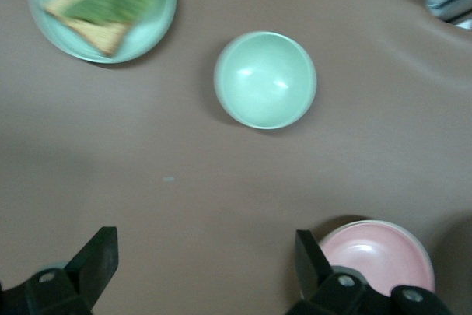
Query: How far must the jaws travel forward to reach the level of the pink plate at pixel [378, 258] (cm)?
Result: 27.7
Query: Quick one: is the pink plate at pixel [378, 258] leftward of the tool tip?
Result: nope
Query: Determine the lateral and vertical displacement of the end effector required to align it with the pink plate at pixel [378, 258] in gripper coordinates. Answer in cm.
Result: right: 24.1, down: 15.5
